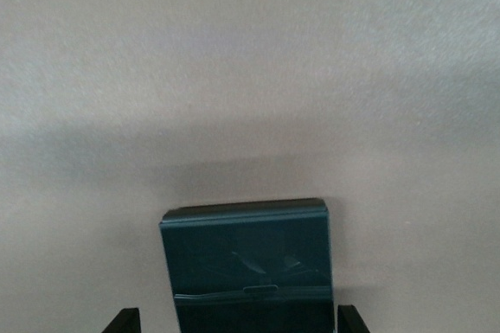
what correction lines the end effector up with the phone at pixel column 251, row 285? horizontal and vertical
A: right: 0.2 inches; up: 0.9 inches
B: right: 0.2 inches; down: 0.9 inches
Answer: A: right: 0.2 inches; up: 0.9 inches
